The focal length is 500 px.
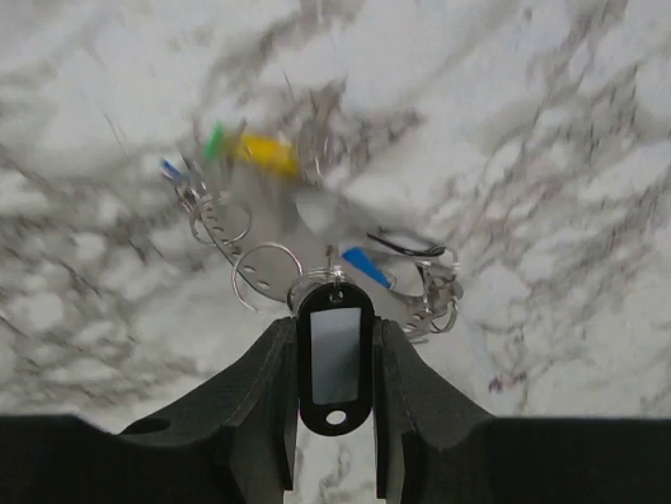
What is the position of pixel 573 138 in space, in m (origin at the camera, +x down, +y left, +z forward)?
(-0.074, -0.155, 0.316)

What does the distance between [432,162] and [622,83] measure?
0.466 feet

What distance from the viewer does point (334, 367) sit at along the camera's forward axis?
0.462ft

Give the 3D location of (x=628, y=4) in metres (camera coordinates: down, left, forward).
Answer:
(-0.170, -0.201, 0.334)

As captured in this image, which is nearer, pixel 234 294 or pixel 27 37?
pixel 234 294

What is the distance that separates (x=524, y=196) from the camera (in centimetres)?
30.9

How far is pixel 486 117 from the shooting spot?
318 millimetres

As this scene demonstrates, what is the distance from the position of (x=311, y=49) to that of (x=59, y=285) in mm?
210

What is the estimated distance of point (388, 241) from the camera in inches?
11.91

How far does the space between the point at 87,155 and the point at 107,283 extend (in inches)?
3.11

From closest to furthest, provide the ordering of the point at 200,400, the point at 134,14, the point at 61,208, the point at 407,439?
1. the point at 407,439
2. the point at 200,400
3. the point at 61,208
4. the point at 134,14

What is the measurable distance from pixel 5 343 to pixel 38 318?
0.072ft

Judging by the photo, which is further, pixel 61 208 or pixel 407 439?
pixel 61 208

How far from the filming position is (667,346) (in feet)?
0.968

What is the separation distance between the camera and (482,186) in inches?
12.20

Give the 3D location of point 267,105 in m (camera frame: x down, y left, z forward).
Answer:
(-0.091, 0.042, 0.316)

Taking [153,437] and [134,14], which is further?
[134,14]

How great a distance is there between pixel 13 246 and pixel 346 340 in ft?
0.820

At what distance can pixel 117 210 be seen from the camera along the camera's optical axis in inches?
11.92

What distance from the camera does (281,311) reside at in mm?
295

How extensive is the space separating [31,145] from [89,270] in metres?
0.085

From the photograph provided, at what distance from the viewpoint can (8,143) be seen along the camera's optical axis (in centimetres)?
30.9

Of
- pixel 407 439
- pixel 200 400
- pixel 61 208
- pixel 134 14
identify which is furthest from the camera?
pixel 134 14
